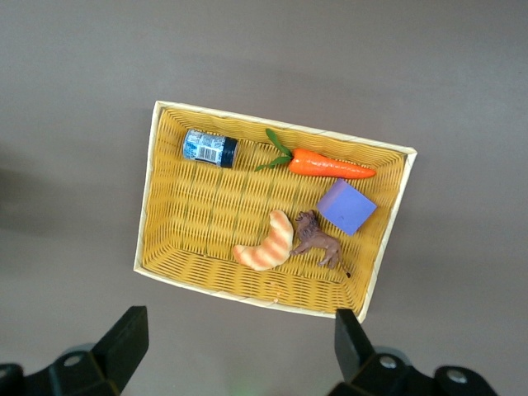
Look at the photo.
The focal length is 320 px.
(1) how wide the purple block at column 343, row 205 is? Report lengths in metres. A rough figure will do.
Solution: ~0.06 metres
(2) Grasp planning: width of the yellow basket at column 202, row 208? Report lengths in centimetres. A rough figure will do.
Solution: ~33 centimetres
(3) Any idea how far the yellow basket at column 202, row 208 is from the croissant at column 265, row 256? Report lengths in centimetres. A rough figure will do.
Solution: ~12 centimetres
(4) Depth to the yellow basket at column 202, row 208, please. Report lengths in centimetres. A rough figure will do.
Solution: ~49 centimetres
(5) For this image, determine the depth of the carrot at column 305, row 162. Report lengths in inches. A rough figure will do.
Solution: ~17 inches
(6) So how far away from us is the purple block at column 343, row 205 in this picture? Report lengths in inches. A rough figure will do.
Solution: ~17 inches
